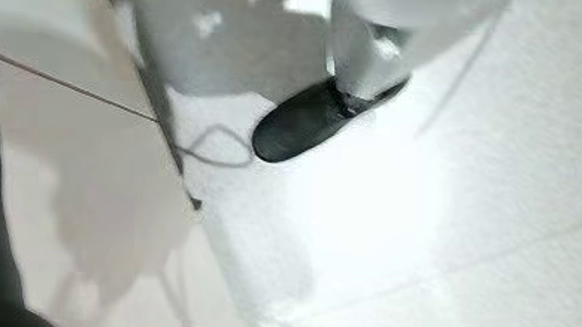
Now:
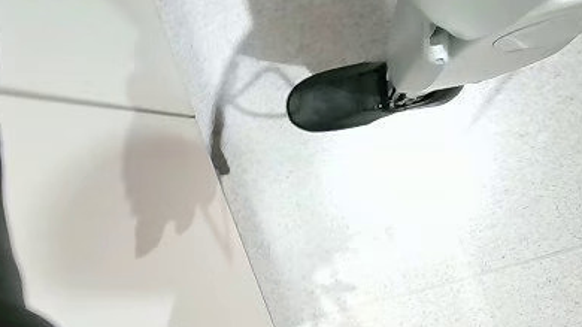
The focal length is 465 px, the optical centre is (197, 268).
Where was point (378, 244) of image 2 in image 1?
[346, 244]
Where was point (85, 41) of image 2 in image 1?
[34, 19]
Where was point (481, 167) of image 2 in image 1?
[441, 166]
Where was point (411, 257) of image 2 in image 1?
[379, 257]
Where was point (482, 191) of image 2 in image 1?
[444, 189]
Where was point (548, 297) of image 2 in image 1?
[514, 292]
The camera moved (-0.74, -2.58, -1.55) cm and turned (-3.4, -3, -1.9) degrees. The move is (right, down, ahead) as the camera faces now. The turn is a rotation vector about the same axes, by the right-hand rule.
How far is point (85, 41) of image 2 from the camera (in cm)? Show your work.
Same point in image 1: (34, 19)
Lens distortion: too large to triangulate
Estimated depth ≈ 29.0 cm
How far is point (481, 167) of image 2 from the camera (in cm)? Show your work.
Same point in image 1: (441, 166)
Lens distortion: too large to triangulate
Estimated depth ≈ 55.0 cm
